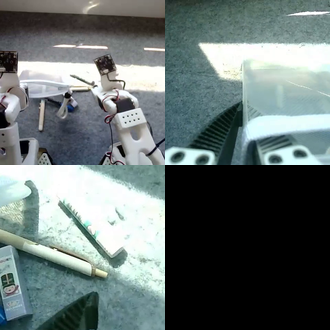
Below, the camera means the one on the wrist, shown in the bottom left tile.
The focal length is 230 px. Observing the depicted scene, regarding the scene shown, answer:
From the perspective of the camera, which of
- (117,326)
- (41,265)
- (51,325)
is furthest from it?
(41,265)

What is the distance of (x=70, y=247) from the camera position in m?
0.220

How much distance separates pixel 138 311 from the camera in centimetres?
19.8

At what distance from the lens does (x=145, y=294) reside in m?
0.202

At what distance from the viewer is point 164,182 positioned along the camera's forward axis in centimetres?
23.5

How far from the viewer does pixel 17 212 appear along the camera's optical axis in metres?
0.234

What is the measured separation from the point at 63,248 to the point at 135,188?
0.095m

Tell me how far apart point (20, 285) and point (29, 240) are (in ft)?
0.137

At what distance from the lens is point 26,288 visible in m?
0.209

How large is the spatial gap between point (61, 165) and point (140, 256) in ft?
0.405

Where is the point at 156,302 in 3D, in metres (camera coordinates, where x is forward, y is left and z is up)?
(0.199, -0.065, -0.049)

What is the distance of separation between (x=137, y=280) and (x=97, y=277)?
0.037 meters

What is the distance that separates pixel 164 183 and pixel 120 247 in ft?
0.291

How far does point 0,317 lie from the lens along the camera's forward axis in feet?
0.640

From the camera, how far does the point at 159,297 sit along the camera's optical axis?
0.200 m

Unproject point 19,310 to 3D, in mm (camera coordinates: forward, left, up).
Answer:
(189, 48, -49)

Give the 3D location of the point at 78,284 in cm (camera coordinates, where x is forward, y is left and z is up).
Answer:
(20.8, 0.3, -3.3)

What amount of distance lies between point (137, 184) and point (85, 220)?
2.79 inches

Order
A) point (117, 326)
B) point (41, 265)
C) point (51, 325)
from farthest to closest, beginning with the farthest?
1. point (41, 265)
2. point (117, 326)
3. point (51, 325)

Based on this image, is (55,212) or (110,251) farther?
(55,212)

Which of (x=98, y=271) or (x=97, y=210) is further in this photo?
(x=97, y=210)

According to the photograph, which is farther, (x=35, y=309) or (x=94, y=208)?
(x=94, y=208)

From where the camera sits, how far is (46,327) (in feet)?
0.324
